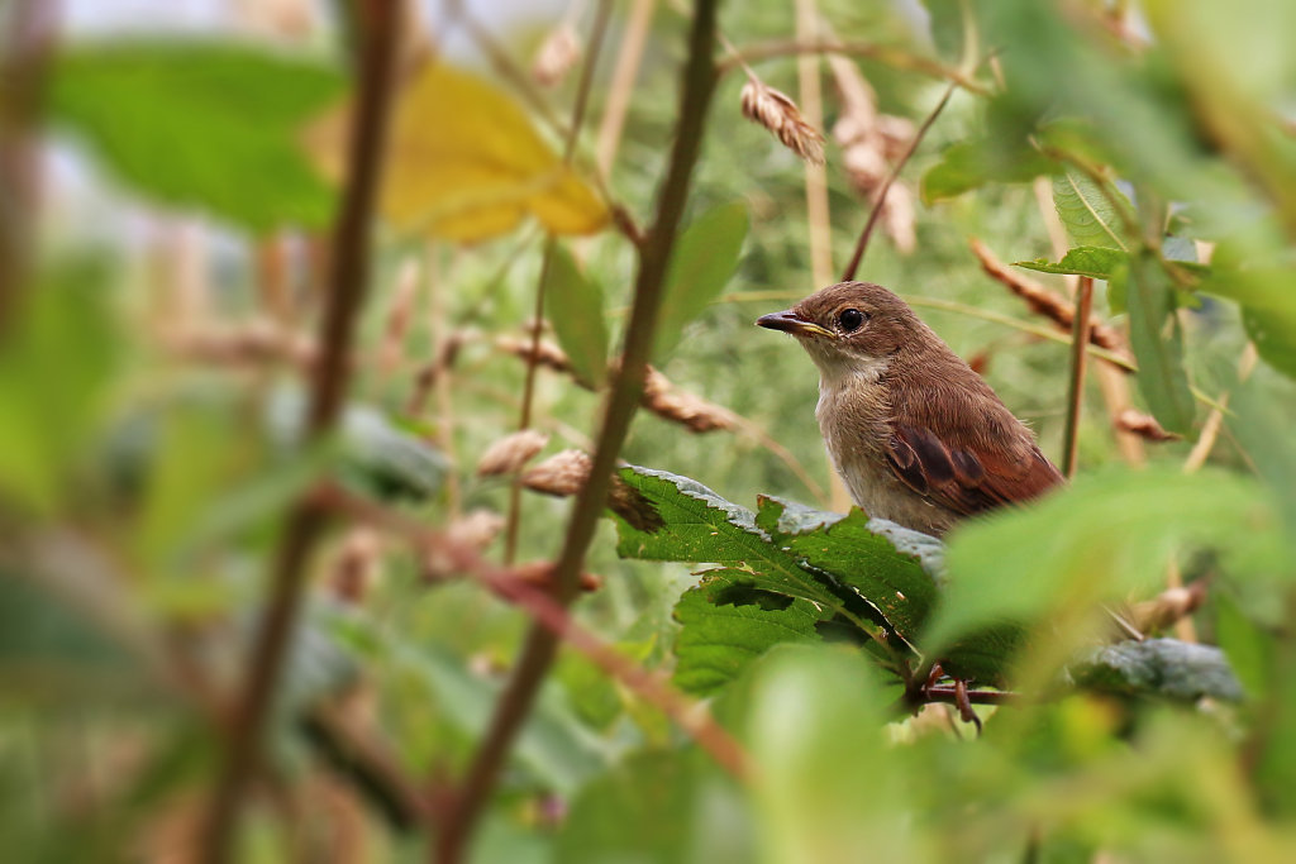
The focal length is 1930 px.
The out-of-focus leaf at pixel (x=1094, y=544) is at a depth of 429 millimeters.
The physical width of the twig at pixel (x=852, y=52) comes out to 3 millimeters.
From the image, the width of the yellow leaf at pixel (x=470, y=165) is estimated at 37 millimeters.
